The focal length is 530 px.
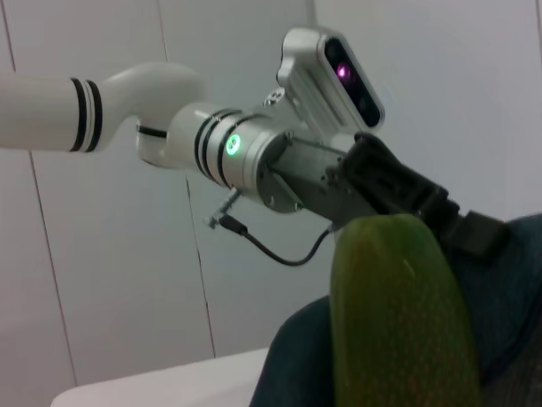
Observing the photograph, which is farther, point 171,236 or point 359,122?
point 171,236

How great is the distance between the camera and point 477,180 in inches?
27.79

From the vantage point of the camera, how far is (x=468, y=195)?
0.734m

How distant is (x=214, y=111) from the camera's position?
0.417m

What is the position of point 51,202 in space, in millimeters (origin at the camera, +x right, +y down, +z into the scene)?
(-538, -3, 1329)

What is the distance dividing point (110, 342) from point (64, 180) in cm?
42.0

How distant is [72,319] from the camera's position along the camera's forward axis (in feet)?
4.442

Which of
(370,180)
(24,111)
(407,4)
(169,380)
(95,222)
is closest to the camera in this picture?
(370,180)

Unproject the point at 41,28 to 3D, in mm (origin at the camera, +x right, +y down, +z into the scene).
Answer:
(-553, -421, 1307)

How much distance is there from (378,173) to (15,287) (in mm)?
1281

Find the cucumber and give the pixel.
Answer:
[399, 318]

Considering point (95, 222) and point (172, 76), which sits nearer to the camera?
point (172, 76)

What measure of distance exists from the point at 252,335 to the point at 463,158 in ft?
2.634

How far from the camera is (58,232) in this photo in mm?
1335

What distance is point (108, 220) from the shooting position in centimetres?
133.3

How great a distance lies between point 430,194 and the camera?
275 mm

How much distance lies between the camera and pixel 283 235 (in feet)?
4.366

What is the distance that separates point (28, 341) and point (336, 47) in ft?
4.119
